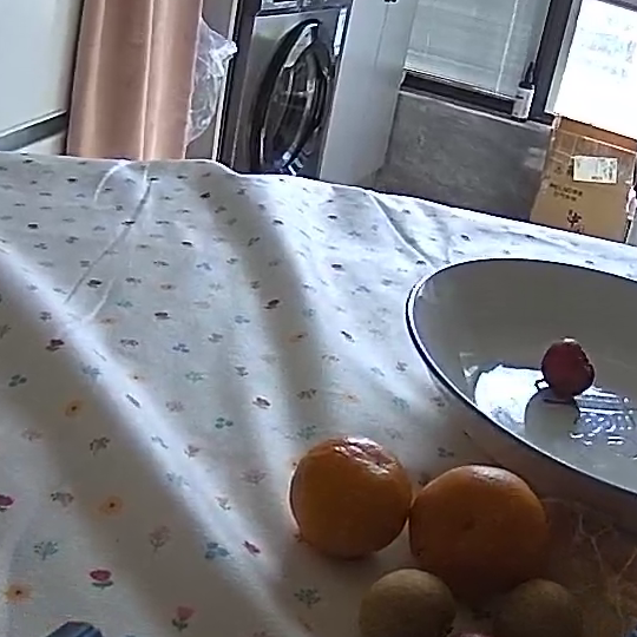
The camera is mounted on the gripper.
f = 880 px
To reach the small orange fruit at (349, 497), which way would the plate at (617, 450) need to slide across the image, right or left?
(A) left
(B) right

(A) left

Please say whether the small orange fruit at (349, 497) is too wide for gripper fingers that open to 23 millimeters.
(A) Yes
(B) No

(A) Yes

